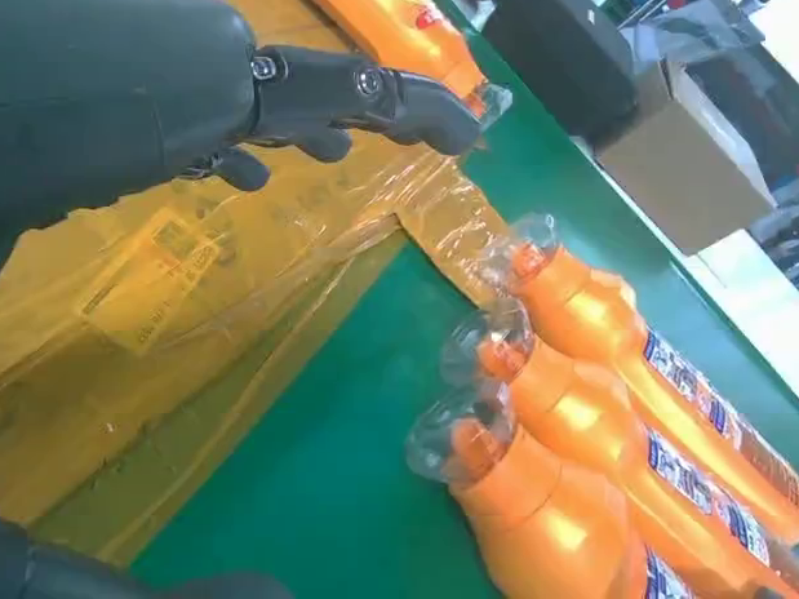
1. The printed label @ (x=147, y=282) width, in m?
Around 0.034 m, I'd say.
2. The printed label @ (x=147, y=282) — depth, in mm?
About 246 mm from the camera.
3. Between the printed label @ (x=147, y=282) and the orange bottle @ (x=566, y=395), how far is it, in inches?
8.7 in
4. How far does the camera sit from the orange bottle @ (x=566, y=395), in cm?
Depth: 29.9 cm.
